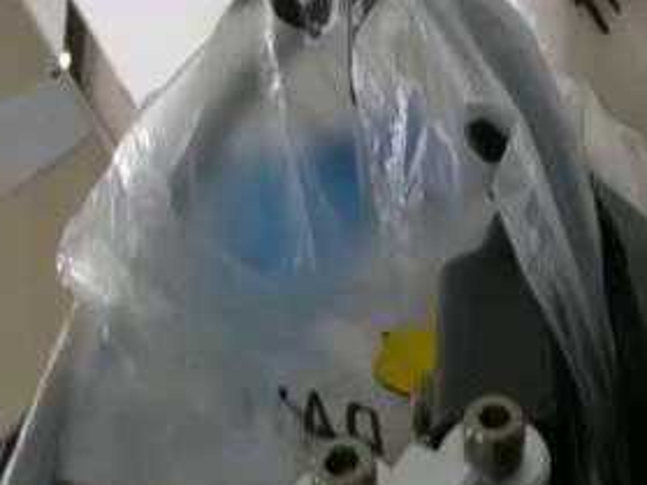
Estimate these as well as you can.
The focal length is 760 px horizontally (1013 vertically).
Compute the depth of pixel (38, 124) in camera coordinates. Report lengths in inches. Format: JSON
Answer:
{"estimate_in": 89.1}
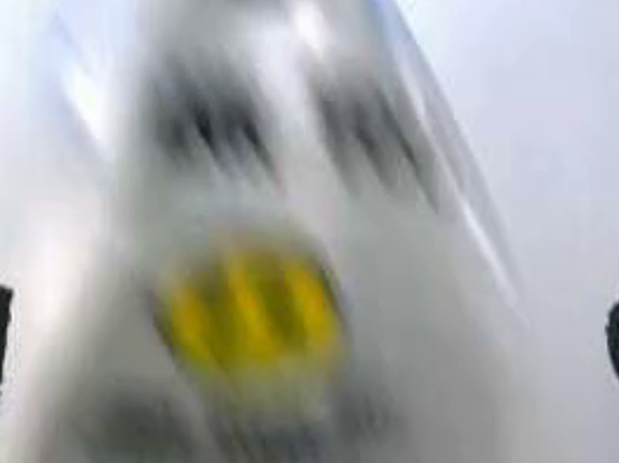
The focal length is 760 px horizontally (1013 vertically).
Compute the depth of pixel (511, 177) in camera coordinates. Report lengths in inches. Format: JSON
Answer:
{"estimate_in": 22.2}
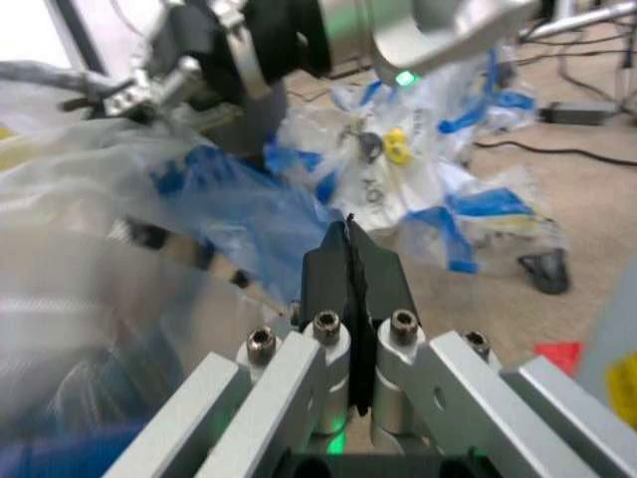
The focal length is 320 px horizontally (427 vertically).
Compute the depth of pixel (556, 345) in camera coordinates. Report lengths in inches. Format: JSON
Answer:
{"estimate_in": 17.0}
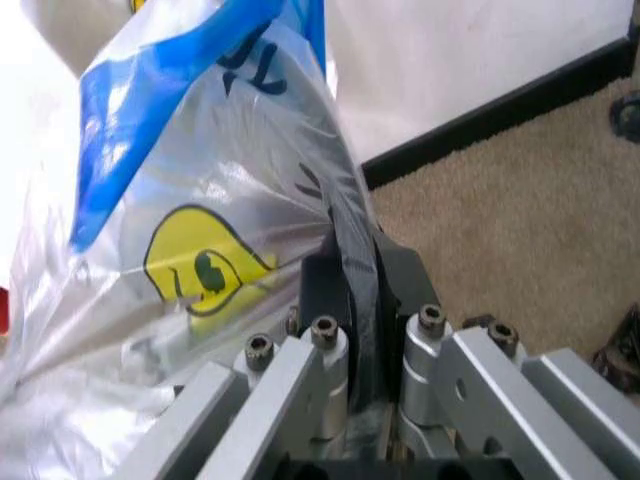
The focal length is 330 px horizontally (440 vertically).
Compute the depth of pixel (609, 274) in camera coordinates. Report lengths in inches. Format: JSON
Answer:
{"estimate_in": 14.2}
